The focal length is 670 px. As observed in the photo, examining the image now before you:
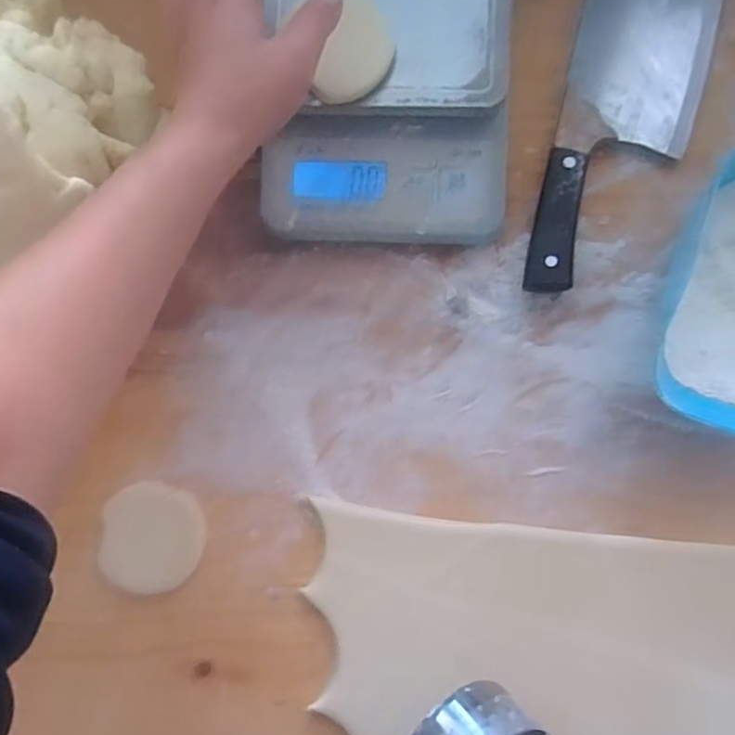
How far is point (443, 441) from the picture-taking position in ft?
1.442

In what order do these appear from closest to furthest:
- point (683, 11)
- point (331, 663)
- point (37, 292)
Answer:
point (37, 292) < point (331, 663) < point (683, 11)

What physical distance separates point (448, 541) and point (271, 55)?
0.974 ft

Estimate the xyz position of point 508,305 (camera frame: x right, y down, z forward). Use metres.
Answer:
(0.094, -0.040, 0.444)

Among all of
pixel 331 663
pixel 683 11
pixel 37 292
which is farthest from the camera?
pixel 683 11

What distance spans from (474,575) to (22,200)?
336 millimetres

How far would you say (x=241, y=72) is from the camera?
0.352 metres

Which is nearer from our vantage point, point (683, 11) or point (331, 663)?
point (331, 663)

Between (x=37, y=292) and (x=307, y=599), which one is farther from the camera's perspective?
(x=307, y=599)

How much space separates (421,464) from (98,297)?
0.224 metres

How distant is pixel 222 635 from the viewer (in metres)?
0.431

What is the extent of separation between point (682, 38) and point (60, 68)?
0.388 m

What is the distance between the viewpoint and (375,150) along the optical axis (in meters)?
0.448

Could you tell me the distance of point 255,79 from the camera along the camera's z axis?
13.88 inches

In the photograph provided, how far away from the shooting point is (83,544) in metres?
0.446

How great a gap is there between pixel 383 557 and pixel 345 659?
0.224 feet

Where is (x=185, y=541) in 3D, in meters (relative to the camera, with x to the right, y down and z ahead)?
(-0.119, 0.115, 0.442)

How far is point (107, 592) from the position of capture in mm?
442

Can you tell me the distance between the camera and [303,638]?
423 millimetres

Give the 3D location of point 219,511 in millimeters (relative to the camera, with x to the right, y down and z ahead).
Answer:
(-97, 96, 444)

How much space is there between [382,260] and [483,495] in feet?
0.565

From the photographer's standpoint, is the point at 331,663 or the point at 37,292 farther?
the point at 331,663

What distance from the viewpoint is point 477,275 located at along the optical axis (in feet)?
1.476
